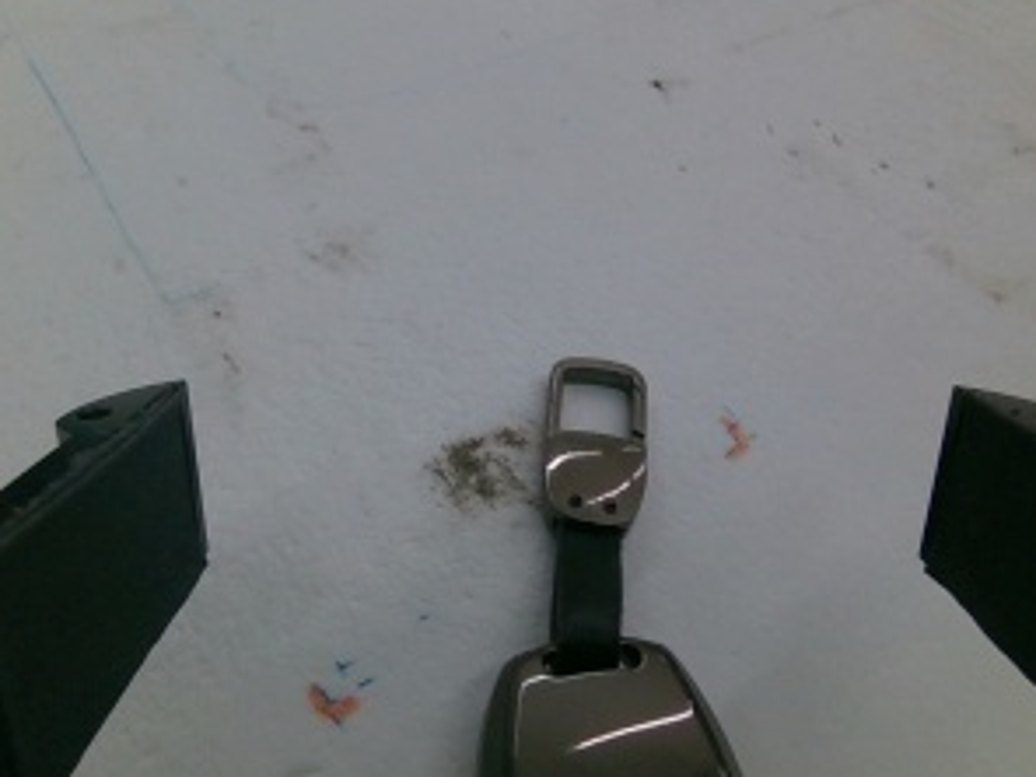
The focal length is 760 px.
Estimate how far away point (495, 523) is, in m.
0.151
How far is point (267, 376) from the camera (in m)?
0.170
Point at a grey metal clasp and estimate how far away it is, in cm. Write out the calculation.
Position in the image: (593, 460)
Opposite edges: (547, 442), (645, 442)
Size in the image = 645 - 547 = 98 px
Physical size: about 2.0 cm
Distance = focal length * physical size / size in the image = 760 * 2.0 / 98 = 15.5 cm
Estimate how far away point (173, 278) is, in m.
0.187
